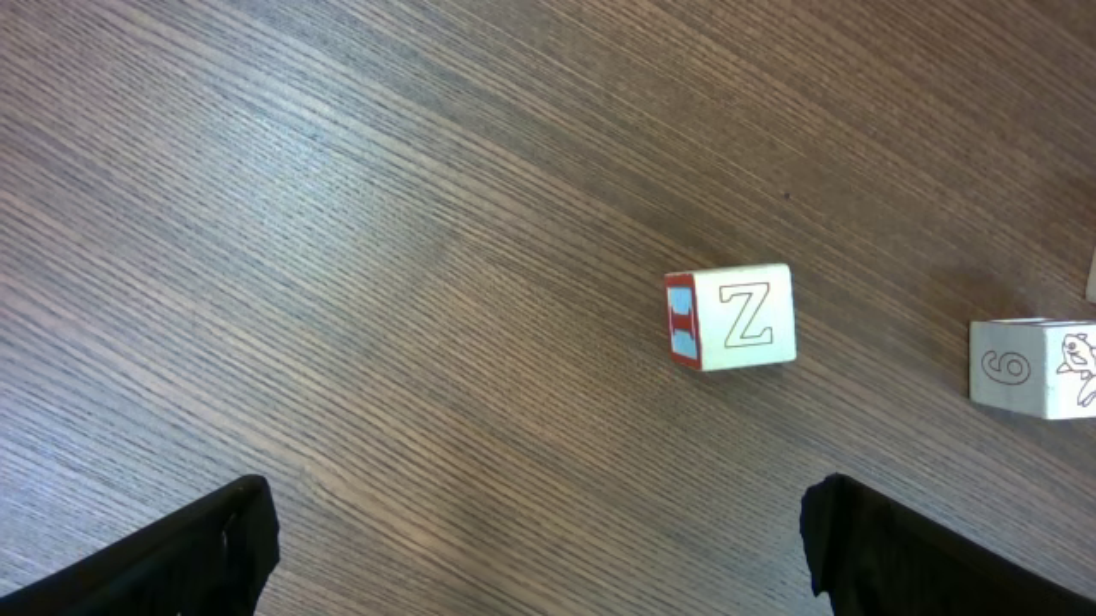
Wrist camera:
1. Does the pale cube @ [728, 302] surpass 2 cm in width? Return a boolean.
true
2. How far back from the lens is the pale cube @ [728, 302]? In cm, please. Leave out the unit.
16.5
